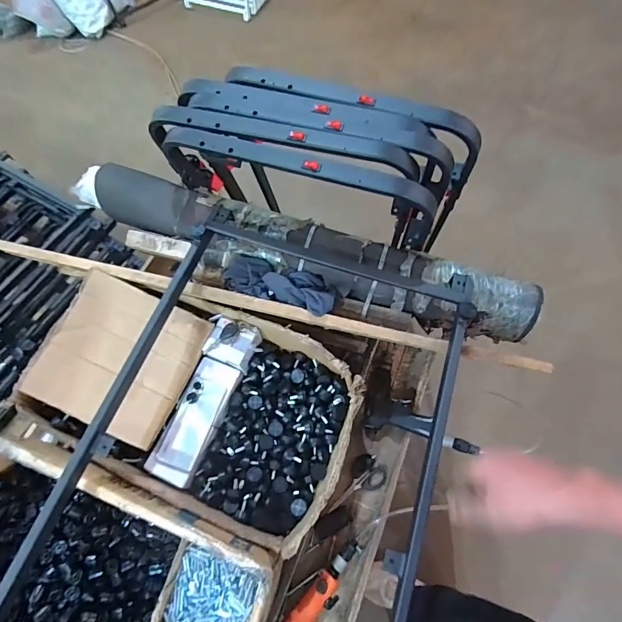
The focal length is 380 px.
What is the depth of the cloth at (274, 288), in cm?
70.7
